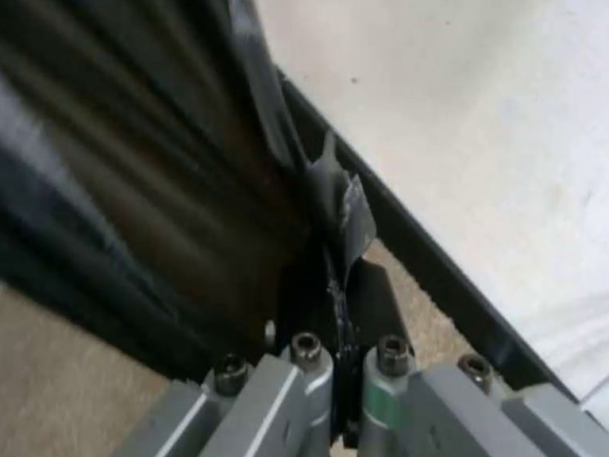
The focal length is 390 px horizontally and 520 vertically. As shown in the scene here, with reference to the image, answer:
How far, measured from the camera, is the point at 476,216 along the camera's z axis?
0.442m

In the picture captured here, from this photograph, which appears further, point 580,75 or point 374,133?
point 374,133

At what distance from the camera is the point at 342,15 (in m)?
0.414

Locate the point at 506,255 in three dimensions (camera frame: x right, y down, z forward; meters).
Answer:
(0.224, 0.023, 0.427)

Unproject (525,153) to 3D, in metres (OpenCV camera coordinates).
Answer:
(0.221, -0.056, 0.385)

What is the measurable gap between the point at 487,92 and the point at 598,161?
0.107 m

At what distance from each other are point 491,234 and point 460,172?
0.064 m

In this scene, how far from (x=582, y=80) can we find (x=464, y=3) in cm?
11.3

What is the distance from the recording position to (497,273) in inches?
16.99

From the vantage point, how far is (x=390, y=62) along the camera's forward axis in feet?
1.345

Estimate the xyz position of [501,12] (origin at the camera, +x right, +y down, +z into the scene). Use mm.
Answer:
(173, -142, 337)

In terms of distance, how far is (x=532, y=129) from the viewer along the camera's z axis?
371mm

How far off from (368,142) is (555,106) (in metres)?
0.194

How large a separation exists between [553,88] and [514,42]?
0.153 feet

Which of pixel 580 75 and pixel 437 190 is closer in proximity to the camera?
pixel 580 75

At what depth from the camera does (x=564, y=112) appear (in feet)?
1.146

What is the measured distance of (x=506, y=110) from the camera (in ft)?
1.232

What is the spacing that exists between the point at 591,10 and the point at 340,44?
22.8 cm

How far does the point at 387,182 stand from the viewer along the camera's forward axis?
48.1 cm

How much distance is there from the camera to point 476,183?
426mm
